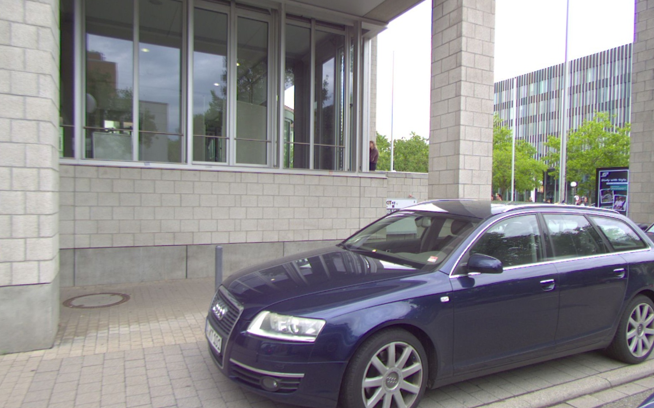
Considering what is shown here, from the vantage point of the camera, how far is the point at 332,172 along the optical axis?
7942mm

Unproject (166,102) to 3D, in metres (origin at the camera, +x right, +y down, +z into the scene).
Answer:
(-3.09, -1.88, 7.98)

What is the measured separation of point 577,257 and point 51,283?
255 inches

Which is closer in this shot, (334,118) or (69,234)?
(69,234)

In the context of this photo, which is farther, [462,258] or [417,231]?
[417,231]

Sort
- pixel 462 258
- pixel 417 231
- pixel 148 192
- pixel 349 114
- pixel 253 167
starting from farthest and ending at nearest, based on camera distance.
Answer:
1. pixel 349 114
2. pixel 253 167
3. pixel 148 192
4. pixel 417 231
5. pixel 462 258

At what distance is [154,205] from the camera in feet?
21.3

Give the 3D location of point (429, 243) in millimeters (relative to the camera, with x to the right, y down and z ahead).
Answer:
(1178, 445, 4890)

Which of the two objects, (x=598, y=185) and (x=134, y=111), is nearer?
(x=134, y=111)

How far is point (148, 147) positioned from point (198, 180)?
1934 millimetres

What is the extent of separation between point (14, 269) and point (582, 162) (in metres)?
48.0

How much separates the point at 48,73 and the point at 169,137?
433 cm

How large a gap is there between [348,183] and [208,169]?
8.86 feet

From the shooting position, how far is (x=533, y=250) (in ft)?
12.2

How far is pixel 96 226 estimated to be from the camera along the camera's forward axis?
6.10 metres

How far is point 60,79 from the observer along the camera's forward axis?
4.17 m

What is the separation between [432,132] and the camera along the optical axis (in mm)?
6439

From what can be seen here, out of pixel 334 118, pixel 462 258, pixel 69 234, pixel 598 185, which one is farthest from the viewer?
pixel 598 185

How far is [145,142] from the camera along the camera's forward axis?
7.93m

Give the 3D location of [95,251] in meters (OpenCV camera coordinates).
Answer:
(-3.44, 0.68, 6.11)

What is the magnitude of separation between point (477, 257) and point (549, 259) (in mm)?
729

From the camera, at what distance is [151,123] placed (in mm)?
7973

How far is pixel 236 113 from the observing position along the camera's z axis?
27.6 feet
